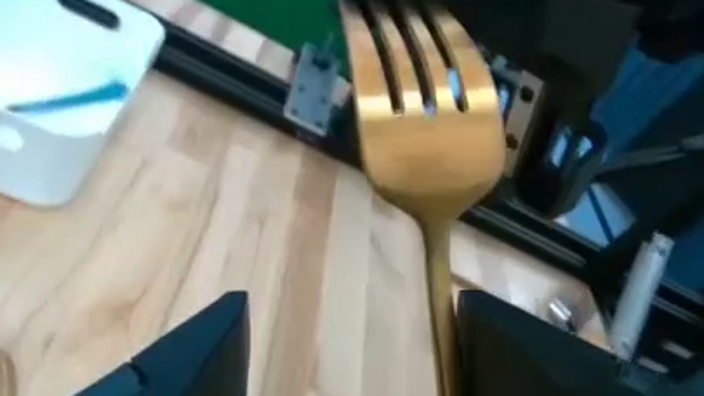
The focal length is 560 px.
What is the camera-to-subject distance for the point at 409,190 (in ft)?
0.339

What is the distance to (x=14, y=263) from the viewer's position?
35.1 centimetres

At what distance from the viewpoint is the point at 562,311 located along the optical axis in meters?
0.651

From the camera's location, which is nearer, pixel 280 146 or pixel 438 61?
pixel 438 61

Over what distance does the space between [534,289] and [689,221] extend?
185mm

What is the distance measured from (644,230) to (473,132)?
2.168 feet

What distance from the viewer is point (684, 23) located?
164 millimetres

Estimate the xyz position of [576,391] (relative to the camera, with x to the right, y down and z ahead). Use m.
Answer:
(0.027, 0.023, 0.069)

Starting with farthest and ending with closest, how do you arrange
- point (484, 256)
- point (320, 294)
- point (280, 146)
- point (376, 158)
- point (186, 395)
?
point (484, 256) → point (280, 146) → point (320, 294) → point (376, 158) → point (186, 395)

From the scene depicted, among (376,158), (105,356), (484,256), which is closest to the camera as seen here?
(376,158)

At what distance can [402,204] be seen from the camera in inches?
4.12

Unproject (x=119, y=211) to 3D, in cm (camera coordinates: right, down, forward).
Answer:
(-18.3, 1.0, 42.8)

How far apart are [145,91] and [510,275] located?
0.444 m

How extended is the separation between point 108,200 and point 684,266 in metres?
3.048

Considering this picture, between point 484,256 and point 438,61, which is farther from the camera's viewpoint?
point 484,256

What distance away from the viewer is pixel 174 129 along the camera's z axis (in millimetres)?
529

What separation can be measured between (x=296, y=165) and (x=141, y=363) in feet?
1.711

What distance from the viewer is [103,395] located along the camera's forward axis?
0.204ft

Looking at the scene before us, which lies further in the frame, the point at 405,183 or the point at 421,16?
the point at 421,16

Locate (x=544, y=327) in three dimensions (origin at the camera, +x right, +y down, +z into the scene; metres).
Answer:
(0.030, 0.020, 0.090)

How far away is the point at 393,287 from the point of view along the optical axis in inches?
21.05

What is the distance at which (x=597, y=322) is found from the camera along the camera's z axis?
680 millimetres

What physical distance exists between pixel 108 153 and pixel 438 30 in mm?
409
